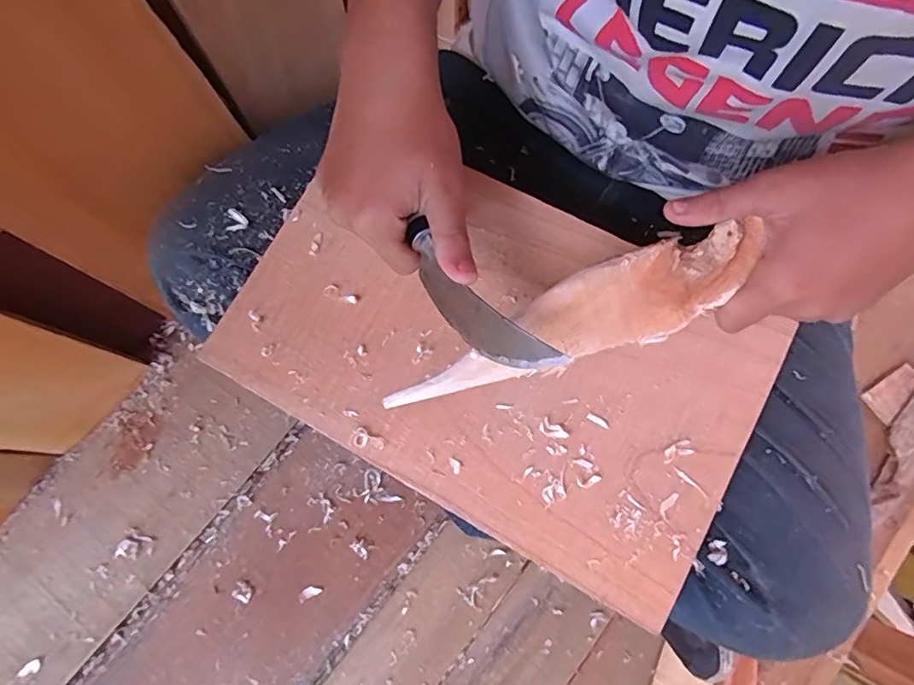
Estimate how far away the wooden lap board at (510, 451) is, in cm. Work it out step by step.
Edge pixels: (282, 224), (727, 479)
Actual size ~ 32.8 cm
Size in pixels = sqrt((727 - 282)**2 + (479 - 224)**2) = 513 px
Focal length ~ 540 px
Depth = focal length * actual size / size in pixels = 540 * 32.8 / 513 = 34.5 cm
